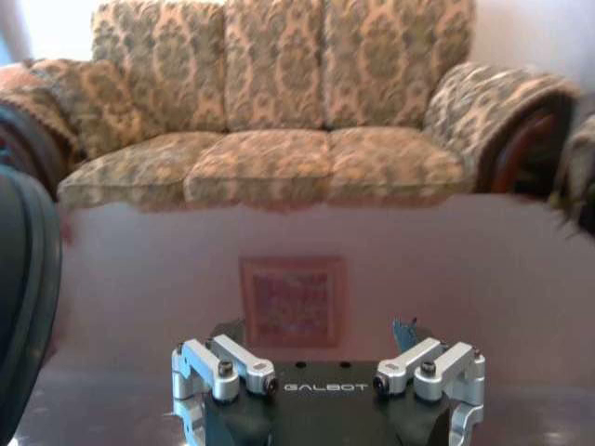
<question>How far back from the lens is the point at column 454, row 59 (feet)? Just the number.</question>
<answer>5.1</answer>
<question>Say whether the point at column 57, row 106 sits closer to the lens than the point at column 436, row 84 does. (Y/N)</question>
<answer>Y</answer>
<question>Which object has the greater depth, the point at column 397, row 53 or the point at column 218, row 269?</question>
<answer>point at column 397, row 53</answer>
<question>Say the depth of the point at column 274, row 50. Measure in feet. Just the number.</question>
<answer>5.3</answer>
